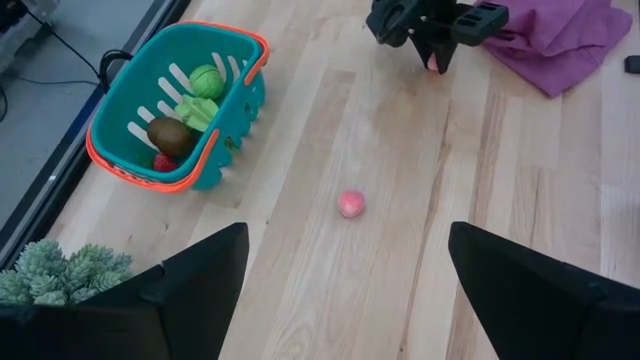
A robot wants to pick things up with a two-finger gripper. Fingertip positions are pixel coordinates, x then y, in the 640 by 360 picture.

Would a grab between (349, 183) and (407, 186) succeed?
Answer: No

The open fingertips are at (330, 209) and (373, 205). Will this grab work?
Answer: Yes

